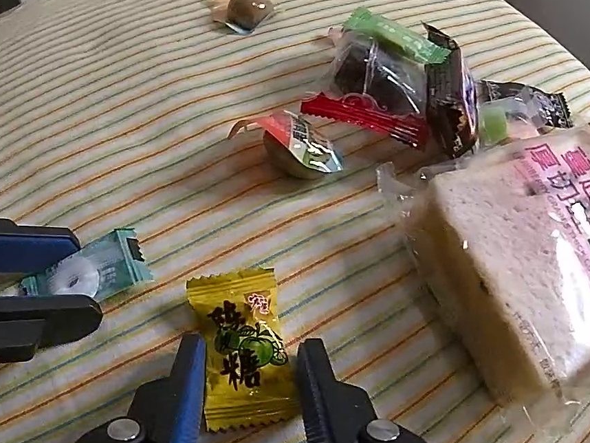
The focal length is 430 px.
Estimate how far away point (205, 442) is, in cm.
11.5
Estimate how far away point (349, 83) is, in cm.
16.6
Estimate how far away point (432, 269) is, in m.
0.131
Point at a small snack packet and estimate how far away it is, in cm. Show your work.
Position in the image: (249, 377)
Opposite edges: (231, 272), (253, 425)
Size in pixels = √((253 − 231)² + (425 − 272)²) = 155 px
Real size ≈ 4.6 cm
Depth = focal length × real size ÷ size in pixels = 430 × 4.6 ÷ 155 = 12.8 cm
